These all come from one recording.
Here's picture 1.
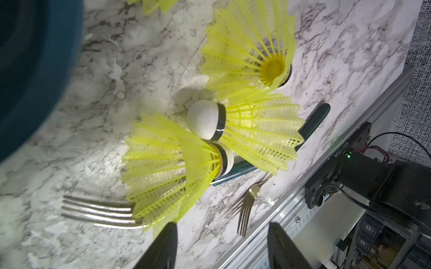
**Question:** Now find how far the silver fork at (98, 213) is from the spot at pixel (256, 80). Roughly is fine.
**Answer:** Roughly 14 cm in a straight line.

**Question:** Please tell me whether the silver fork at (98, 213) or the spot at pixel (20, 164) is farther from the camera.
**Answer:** The silver fork at (98, 213) sits farther back.

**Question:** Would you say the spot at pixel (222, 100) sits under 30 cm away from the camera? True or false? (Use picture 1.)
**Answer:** true

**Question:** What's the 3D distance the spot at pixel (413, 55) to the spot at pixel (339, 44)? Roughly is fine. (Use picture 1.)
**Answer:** Roughly 38 cm.

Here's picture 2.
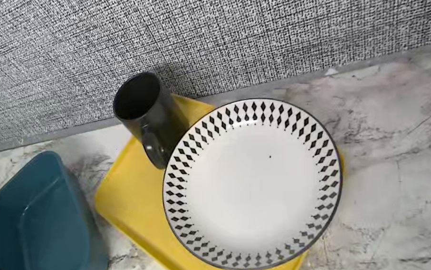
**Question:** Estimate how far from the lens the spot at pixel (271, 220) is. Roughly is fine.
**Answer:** Looks like 39 cm.

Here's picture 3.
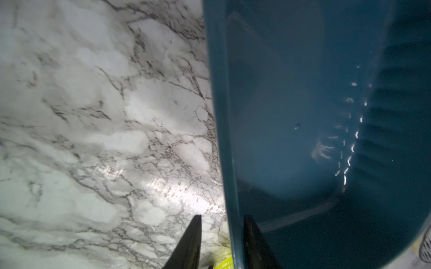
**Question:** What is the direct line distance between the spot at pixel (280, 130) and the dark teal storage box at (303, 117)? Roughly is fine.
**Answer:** Somewhere around 2 cm.

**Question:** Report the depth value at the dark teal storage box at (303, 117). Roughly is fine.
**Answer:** Roughly 13 cm from the viewpoint.

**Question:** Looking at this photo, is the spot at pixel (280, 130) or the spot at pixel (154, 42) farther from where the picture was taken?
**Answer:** The spot at pixel (280, 130) lies farther out.

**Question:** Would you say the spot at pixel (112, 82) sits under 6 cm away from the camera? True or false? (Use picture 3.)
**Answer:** false

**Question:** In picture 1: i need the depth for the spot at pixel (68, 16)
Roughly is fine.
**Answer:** Maybe 8 cm.

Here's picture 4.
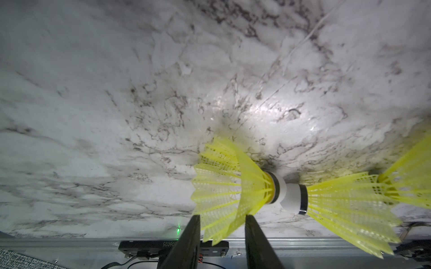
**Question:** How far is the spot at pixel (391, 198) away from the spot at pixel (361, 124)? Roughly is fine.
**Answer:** It comes to 7 cm.

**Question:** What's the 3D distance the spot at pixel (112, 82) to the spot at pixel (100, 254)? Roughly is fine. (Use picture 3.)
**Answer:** It's about 15 cm.

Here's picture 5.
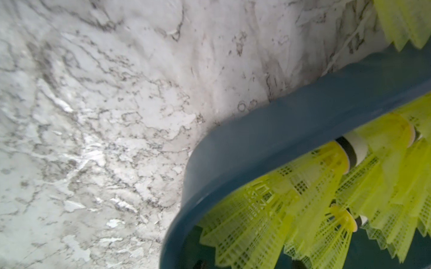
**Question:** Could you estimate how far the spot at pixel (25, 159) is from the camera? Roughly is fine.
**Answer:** I'd say 12 cm.

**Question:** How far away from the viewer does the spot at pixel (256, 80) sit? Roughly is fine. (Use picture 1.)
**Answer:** The depth is 13 cm.

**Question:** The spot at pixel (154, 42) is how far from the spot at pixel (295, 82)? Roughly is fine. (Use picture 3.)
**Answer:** Just about 10 cm.

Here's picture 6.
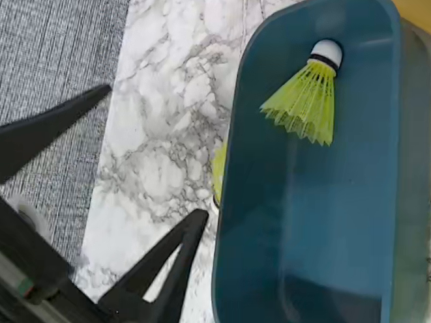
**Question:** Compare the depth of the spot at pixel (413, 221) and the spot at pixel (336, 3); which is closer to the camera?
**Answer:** That's the spot at pixel (413, 221).

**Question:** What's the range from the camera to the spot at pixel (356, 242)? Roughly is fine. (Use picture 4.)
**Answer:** It's about 12 cm away.

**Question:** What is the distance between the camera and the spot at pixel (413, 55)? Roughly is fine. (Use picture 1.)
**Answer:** Approximately 41 cm.

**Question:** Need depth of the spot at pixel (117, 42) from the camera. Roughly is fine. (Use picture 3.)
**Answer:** It's roughly 9 cm from the lens.

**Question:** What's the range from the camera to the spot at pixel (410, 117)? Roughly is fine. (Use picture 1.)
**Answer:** I'd say 49 cm.

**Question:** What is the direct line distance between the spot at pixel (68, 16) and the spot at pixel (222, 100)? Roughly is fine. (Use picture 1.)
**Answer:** About 9 cm.

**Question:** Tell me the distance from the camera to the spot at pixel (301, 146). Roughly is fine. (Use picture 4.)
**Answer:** It's roughly 12 cm from the lens.

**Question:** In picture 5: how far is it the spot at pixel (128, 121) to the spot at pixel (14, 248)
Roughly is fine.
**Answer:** I get 11 cm.

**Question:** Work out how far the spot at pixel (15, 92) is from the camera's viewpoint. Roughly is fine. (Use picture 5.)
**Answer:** Approximately 11 cm.

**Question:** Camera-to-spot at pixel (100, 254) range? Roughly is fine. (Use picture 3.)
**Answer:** Around 14 cm.

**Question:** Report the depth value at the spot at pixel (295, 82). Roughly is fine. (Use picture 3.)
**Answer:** Roughly 11 cm.

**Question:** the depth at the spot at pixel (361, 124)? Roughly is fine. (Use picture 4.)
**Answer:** 10 cm.

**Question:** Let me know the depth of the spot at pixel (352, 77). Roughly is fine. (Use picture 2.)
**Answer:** Roughly 46 cm.

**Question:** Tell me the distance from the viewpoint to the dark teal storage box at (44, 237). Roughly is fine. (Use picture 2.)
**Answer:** Roughly 49 cm from the viewpoint.

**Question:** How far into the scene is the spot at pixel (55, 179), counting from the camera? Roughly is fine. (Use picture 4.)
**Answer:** Its depth is about 14 cm.

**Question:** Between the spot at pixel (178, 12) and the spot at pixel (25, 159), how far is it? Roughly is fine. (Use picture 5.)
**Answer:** Somewhere around 10 cm.

